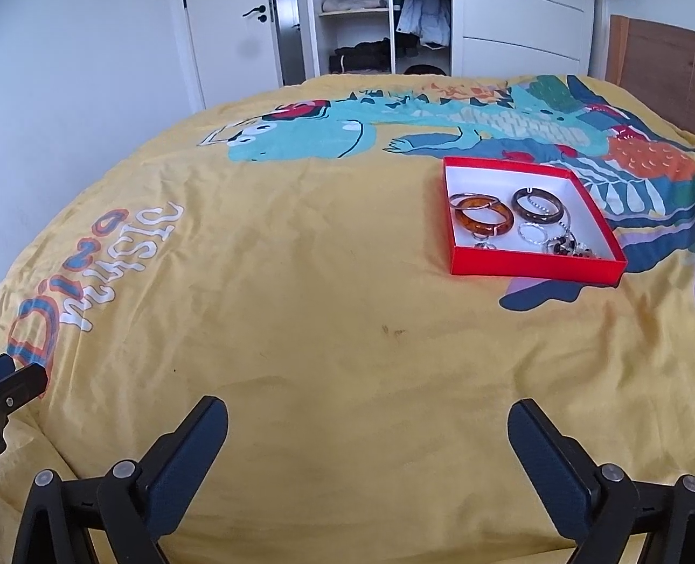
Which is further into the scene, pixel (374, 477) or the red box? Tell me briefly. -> It's the red box.
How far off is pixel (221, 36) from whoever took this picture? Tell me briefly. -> I'd say 161.9 cm.
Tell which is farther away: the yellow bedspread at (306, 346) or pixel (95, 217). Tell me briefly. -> Pixel (95, 217) is deeper.
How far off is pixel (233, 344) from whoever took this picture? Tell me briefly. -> That's 28.5 cm.
